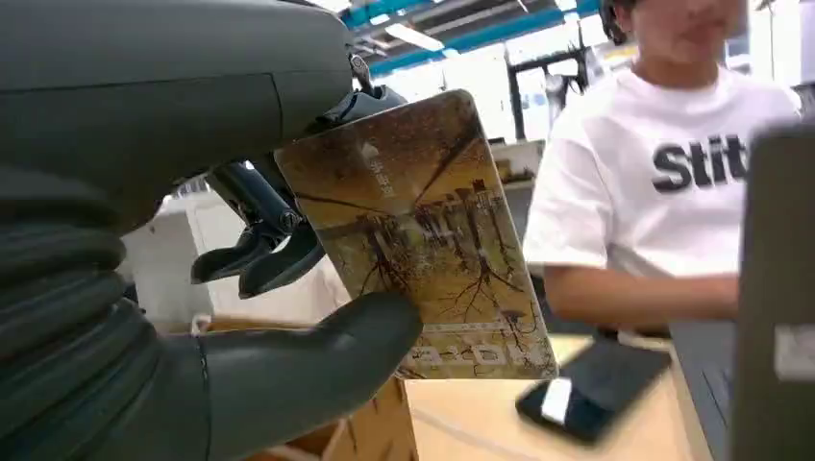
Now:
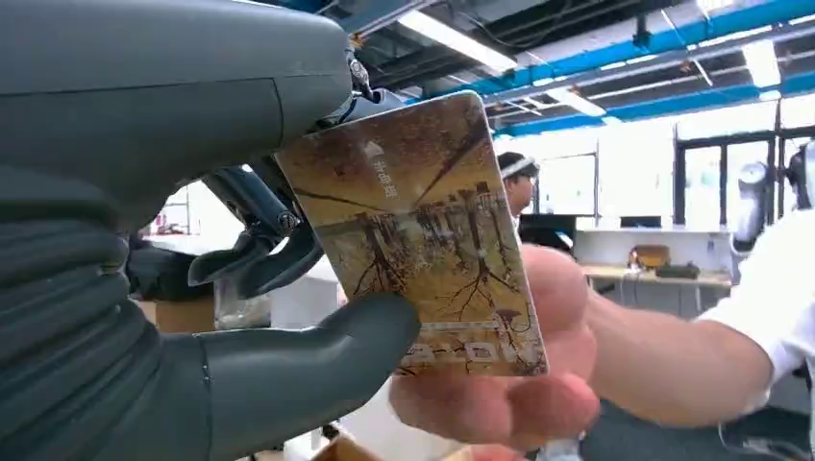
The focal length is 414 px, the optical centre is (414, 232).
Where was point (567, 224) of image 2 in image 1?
hidden
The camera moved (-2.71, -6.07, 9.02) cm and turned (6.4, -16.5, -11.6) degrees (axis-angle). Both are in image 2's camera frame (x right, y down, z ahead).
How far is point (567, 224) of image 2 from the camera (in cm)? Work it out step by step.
Match in image 1: hidden, so can't triangulate
Estimated depth ≈ 244.6 cm
